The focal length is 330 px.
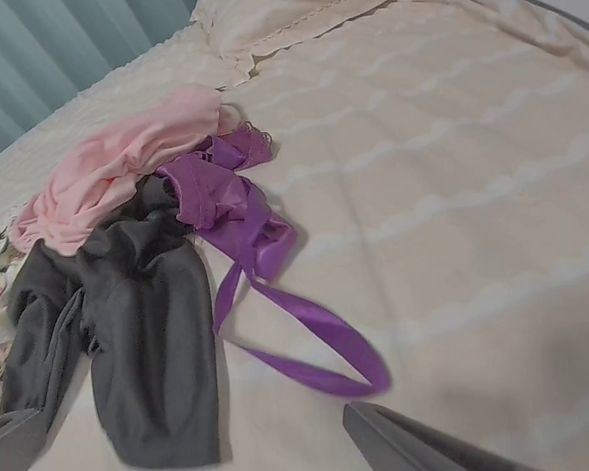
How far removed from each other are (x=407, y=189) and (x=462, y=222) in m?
0.05

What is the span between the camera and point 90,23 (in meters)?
1.04

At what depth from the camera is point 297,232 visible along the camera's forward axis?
257mm

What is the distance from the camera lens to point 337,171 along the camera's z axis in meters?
0.29

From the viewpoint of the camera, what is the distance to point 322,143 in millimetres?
320

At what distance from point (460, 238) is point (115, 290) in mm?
247

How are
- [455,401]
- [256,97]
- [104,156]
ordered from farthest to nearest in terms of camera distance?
[256,97]
[104,156]
[455,401]

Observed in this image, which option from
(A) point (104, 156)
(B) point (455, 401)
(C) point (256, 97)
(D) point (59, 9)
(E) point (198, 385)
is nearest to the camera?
(B) point (455, 401)

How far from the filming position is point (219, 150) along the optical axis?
31.2 cm

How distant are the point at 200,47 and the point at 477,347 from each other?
710 mm

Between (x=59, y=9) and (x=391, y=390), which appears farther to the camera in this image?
(x=59, y=9)

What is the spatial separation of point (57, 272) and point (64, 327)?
56mm

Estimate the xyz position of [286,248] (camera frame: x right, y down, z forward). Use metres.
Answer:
(-0.006, 0.009, 0.234)

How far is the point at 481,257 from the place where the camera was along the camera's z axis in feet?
0.68

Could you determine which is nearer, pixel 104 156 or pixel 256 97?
pixel 104 156

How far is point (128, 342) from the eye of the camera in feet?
0.64

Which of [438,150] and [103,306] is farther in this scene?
[438,150]

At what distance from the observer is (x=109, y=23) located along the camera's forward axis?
107.4 cm

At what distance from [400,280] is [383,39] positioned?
14.25 inches

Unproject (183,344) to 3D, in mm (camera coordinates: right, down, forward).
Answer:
(-72, 74, 205)

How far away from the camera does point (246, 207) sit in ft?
0.83

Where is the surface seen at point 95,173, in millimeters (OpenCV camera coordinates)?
(-168, -56, 244)

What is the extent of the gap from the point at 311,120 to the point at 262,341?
240 mm
